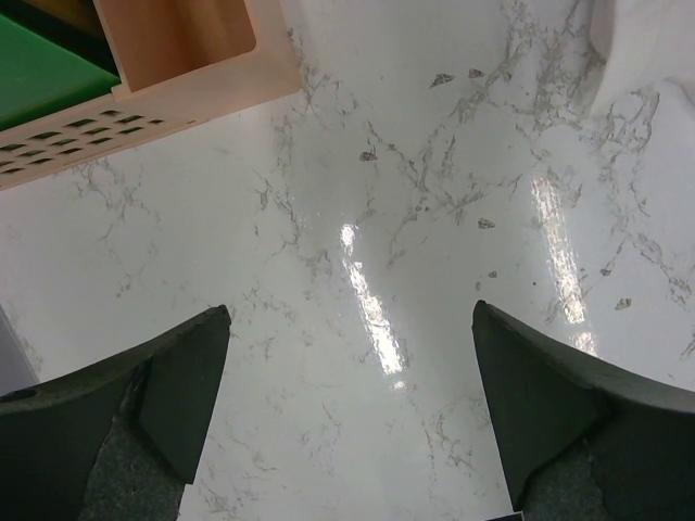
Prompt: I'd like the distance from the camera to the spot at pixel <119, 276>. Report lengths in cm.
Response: Looks like 29.8 centimetres.

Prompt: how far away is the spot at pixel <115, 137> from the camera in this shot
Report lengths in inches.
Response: About 9.9 inches.

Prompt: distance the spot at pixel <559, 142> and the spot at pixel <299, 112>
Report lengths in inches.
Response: 6.3 inches or so.

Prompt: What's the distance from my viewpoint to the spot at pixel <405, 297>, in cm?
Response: 28.4 centimetres, roughly.

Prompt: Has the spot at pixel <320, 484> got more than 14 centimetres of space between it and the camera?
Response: Yep

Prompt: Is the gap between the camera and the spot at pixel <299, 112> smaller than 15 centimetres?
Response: Nope

